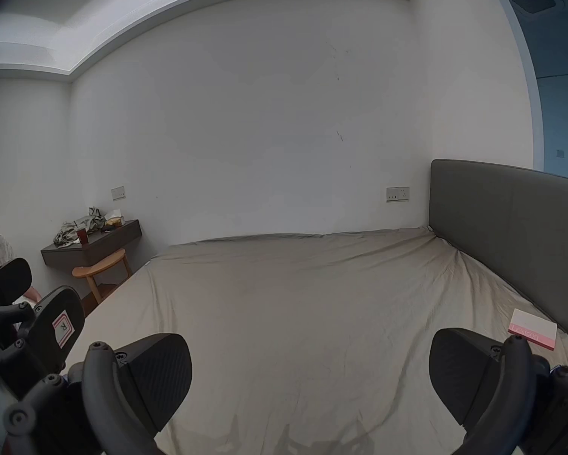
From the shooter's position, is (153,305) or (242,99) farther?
(242,99)

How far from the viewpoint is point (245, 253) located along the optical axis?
128.3 cm

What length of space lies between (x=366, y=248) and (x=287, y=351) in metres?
0.79

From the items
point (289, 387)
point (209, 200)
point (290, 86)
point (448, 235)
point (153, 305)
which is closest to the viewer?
point (289, 387)

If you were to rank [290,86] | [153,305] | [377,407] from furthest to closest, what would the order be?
[290,86]
[153,305]
[377,407]

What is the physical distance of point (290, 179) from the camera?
4.532 ft

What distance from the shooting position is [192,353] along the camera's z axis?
576mm

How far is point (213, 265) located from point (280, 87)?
1.17 m

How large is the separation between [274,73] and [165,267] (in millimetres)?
1401

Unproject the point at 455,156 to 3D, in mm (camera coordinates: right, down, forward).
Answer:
(1050, -458, 1002)

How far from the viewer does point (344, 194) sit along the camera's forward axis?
1.38 metres

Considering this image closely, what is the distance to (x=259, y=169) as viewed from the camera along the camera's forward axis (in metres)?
1.38

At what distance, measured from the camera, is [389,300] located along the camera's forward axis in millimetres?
707

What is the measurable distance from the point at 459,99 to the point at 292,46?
3.625ft

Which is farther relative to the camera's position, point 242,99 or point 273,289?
point 242,99

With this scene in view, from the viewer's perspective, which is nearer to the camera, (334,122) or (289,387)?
(289,387)

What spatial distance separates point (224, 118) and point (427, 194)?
1.52 meters

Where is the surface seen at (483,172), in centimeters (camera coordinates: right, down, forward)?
(95.0, -27.8, 70.6)

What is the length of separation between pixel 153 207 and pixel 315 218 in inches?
49.90

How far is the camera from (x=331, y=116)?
4.054 ft

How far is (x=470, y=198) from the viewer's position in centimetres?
83.9

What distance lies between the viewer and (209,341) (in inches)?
24.60

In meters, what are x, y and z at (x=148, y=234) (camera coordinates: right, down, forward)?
(-1.143, 0.054, 1.602)
